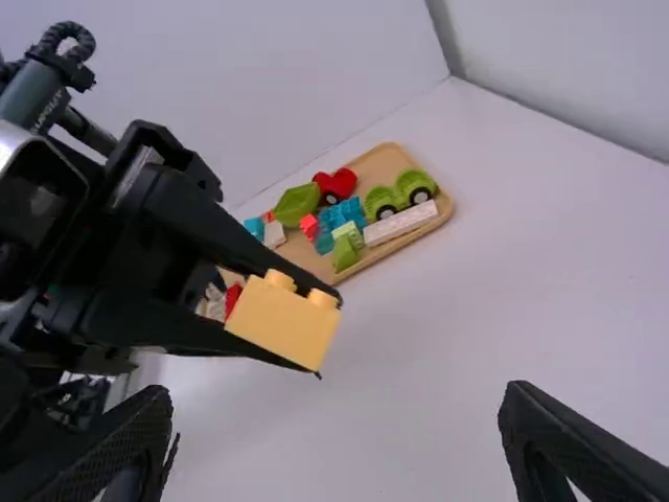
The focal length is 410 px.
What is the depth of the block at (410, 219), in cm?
50.9
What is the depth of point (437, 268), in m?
0.447
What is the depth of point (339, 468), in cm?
33.9
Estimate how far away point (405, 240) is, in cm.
48.7
